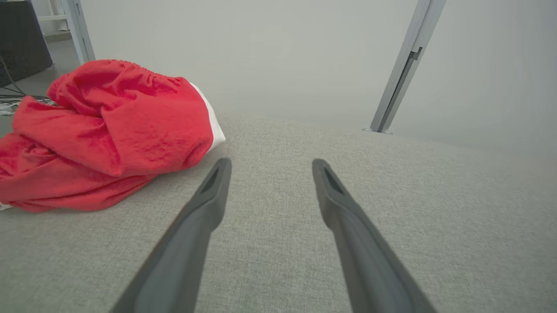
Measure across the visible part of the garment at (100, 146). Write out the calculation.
True span ~ 13.0 cm
Edges: (66, 74), (125, 197)
Apparent span = sqrt((125 - 66)**2 + (197 - 74)**2) = 136 px
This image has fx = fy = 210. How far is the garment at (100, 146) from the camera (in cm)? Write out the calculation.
Depth = focal length * true span / apparent span = 210 * 13.0 / 136 = 20.1 cm
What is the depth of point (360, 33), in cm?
56.9
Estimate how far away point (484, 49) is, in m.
0.545
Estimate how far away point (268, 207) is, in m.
0.220
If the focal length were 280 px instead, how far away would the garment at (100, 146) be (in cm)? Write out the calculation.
Depth = focal length * true span / apparent span = 280 * 13.0 / 136 = 26.8 cm
